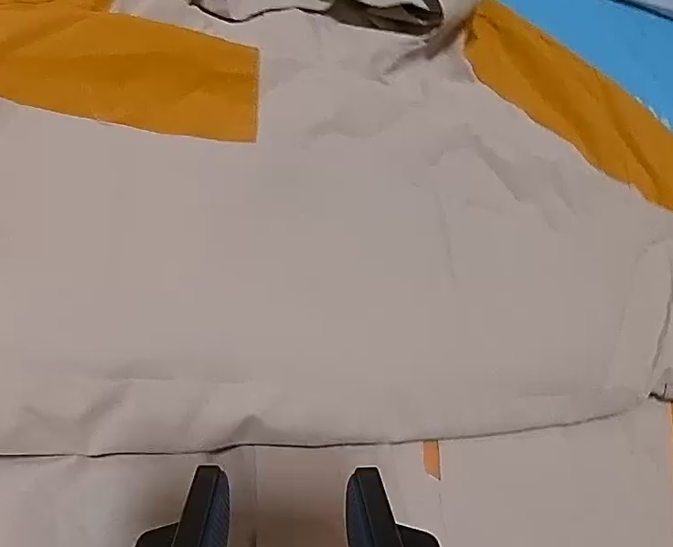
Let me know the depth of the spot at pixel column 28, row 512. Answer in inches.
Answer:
6.8 inches or so.
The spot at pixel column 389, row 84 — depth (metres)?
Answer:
Close to 0.312 metres.
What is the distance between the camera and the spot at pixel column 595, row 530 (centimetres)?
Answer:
It's roughly 23.0 centimetres from the lens.
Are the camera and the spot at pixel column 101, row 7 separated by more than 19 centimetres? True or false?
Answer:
true
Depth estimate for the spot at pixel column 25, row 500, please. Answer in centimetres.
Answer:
Looks like 17.4 centimetres.
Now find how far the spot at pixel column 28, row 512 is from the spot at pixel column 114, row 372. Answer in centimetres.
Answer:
roughly 6.5 centimetres
